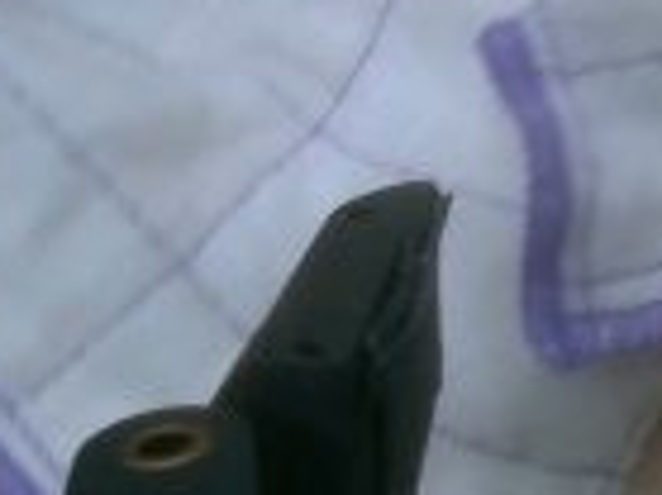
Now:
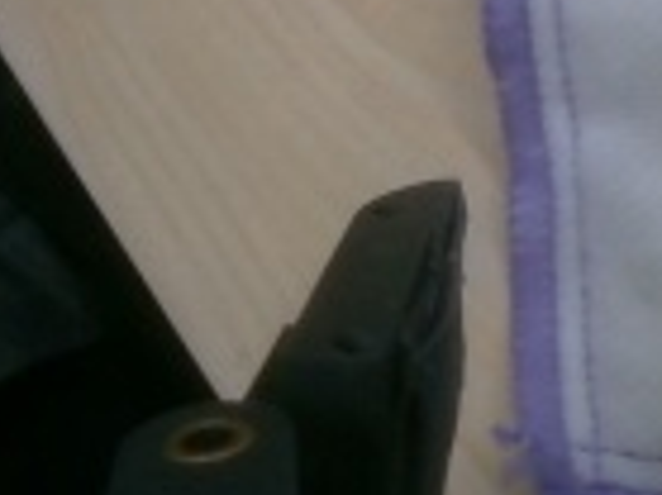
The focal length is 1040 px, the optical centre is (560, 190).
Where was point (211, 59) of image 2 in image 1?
out of view
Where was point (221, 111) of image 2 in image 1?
out of view
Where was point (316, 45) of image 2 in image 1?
out of view
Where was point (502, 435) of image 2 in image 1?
out of view
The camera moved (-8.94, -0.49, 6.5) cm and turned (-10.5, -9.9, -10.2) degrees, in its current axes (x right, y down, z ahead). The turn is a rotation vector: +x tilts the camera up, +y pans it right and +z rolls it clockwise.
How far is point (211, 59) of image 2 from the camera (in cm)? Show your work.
In image 1: out of view, so can't triangulate
Depth ~ 16.4 cm
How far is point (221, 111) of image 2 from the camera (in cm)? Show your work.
In image 1: out of view, so can't triangulate
Depth ~ 16.0 cm
